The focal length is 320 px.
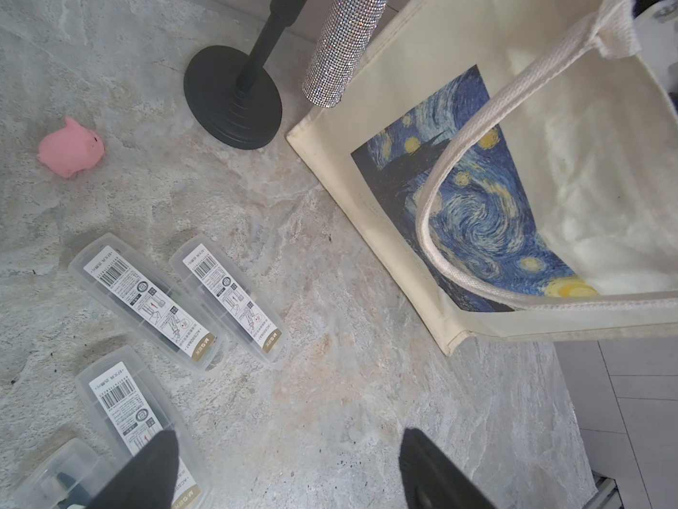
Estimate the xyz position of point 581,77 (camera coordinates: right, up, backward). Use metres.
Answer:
(0.140, 0.098, -0.215)

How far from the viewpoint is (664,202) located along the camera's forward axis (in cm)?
21.5

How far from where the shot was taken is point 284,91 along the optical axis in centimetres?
40.2

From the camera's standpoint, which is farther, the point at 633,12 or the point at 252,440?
the point at 252,440

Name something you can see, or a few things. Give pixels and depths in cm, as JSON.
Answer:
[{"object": "pink pig toy", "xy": [72, 147], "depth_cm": 21.9}, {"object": "microphone stand", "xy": [233, 97], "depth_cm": 33.4}]

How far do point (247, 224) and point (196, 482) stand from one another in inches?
8.39

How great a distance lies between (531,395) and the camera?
22.83 inches

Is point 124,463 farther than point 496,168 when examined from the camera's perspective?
No

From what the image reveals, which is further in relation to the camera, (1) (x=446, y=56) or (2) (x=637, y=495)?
(2) (x=637, y=495)

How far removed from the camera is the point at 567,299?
291 millimetres

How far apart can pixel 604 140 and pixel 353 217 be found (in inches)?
9.31

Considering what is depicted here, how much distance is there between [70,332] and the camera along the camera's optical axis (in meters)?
0.210

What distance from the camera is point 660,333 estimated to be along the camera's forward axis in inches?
12.47

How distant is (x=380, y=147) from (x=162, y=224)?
0.719 ft

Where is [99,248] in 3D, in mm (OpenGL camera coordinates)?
(-184, 5, -223)

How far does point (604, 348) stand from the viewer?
0.676m

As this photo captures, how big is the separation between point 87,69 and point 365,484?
45.9 cm

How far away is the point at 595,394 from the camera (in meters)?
0.682
